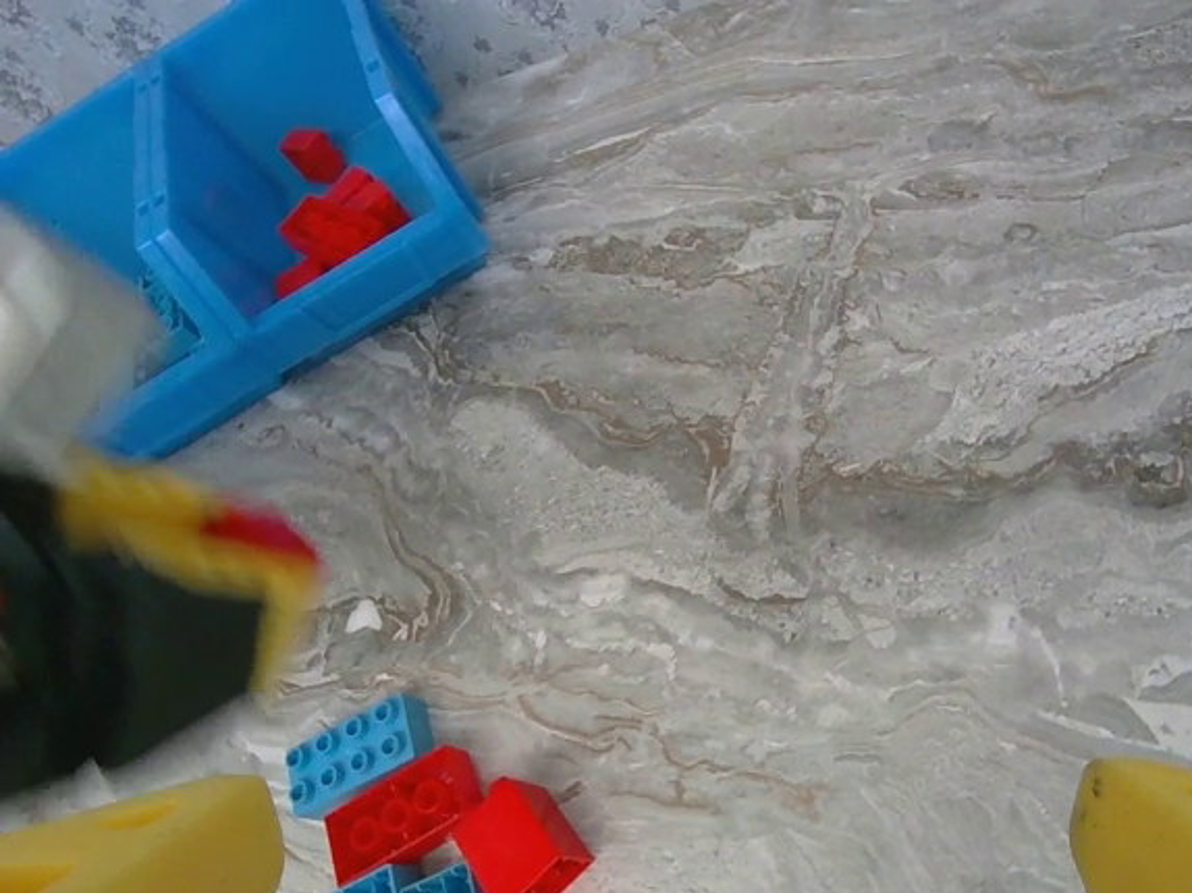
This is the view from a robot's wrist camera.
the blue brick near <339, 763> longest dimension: 6.8 cm.
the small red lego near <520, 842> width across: 4.6 cm.
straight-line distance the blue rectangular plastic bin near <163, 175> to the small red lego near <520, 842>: 41.9 cm.
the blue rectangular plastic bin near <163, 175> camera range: 45.7 cm.
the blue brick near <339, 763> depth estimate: 35.9 cm.
